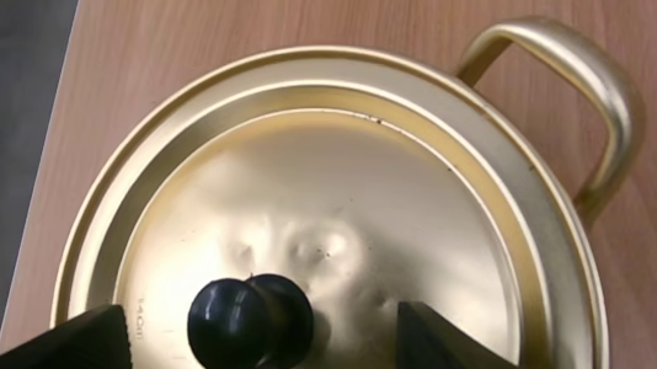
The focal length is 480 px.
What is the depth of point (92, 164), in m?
0.280
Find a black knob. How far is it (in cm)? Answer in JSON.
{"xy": [251, 325], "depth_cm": 11.3}
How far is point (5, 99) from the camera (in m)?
1.426
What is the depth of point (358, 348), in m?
0.133
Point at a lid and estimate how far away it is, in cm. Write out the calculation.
Pixel: (350, 172)
Opposite edges: (60, 272), (596, 272)
Apparent size = 596 - 60 = 536 px
Physical size: about 16.4 cm
Depth = focal length * physical size / apparent size = 480 * 16.4 / 536 = 14.7 cm
